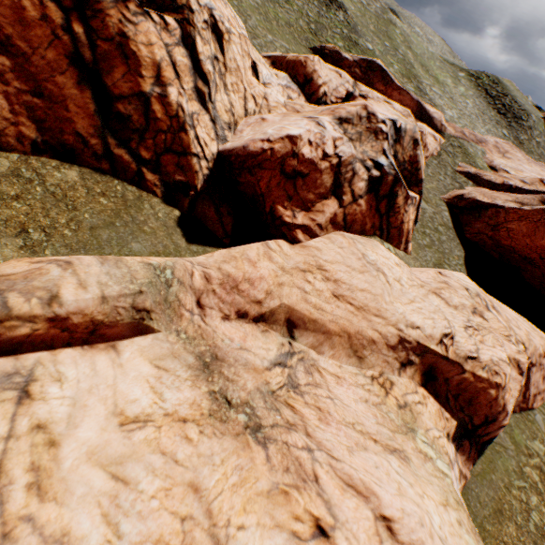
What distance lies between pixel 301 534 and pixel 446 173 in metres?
35.2

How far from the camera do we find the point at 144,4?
14.4 metres

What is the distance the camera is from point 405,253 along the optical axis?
71.9 ft

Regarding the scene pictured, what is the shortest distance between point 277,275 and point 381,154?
10.4 m

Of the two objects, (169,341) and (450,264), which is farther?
(450,264)

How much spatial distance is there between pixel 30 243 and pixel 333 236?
44.5 ft

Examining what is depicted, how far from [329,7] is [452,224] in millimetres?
34003

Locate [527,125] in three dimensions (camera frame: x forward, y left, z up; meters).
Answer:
(51.94, -42.89, 24.77)

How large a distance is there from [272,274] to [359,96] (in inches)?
898

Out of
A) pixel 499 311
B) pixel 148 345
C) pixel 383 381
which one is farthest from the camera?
pixel 499 311

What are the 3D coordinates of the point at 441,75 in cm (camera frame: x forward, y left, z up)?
(5008, -2752, 3213)

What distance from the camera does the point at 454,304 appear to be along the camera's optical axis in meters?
16.8

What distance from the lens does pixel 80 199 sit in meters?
12.5

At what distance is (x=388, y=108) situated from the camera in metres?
21.8

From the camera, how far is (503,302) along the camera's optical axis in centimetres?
2416

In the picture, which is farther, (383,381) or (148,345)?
(383,381)

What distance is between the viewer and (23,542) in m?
5.71

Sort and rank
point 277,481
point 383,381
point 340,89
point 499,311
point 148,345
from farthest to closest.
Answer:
point 340,89 → point 499,311 → point 383,381 → point 148,345 → point 277,481

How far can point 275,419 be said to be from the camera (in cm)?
907

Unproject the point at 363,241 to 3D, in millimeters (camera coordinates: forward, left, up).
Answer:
(16991, -5095, 1735)

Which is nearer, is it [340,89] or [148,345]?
[148,345]

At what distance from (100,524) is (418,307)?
48.1 ft

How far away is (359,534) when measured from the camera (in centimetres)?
653
